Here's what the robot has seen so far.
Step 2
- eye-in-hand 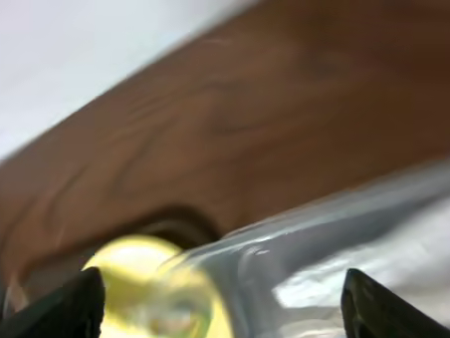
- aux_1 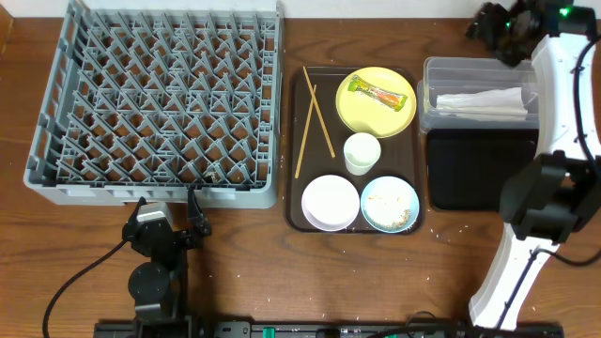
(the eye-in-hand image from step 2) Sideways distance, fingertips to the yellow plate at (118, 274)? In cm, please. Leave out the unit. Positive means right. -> -10.4
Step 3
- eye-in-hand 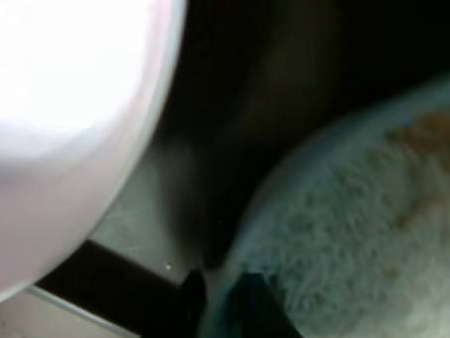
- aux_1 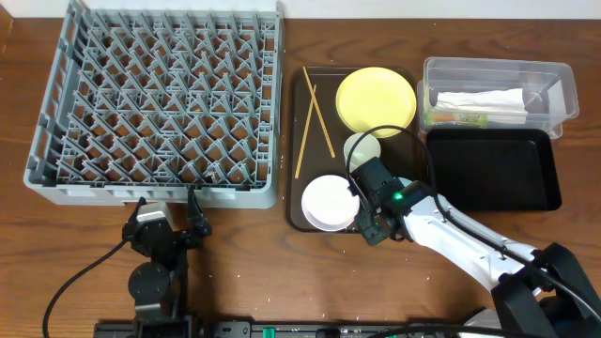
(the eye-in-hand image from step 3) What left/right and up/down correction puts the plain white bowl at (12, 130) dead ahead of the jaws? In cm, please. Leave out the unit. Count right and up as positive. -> (-5.6, 4.7)
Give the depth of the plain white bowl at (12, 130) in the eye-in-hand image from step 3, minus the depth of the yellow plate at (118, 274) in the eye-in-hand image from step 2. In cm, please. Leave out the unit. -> -24.4
